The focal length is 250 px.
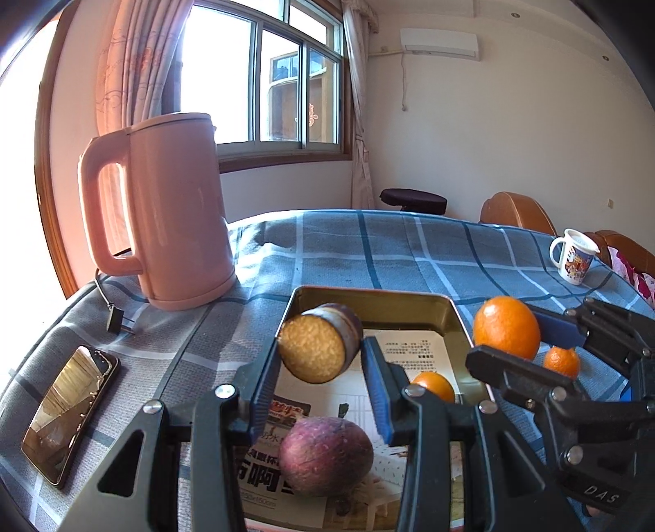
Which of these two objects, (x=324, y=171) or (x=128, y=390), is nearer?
(x=128, y=390)

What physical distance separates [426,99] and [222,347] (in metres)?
2.73

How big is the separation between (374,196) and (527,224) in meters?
1.74

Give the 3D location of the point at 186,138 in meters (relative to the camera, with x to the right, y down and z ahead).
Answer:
(-0.145, -0.154, 0.212)

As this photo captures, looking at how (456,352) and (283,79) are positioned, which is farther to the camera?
(283,79)

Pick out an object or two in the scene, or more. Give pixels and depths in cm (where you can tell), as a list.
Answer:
- pink kettle [172, 213]: 23.7 cm
- phone [70, 413]
- small orange [434, 385]
- small tangerine [562, 361]
- printed mug [573, 262]
- blue checked cloth [369, 254]: 37.9 cm

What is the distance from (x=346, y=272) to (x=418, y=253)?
134mm

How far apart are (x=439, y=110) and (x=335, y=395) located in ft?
8.82

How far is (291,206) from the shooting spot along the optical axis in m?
1.64

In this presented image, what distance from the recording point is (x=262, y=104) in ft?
4.11

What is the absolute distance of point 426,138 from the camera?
2052 millimetres

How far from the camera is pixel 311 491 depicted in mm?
89

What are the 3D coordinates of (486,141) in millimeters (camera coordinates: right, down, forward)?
(1608, -1341, 1747)

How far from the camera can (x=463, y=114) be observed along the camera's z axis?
1740 mm

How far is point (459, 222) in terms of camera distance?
1.394 ft

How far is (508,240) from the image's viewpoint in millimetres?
408

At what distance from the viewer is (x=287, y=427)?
0.15 metres

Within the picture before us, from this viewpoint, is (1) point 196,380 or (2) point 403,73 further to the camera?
(2) point 403,73
